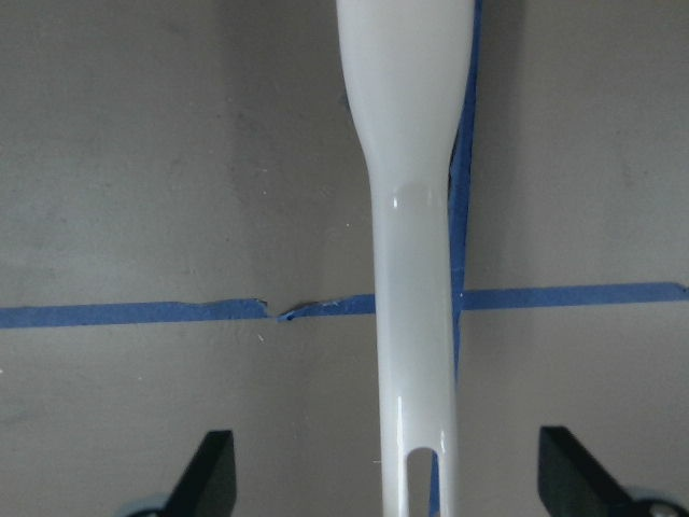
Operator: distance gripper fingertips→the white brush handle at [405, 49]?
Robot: 4.7 inches
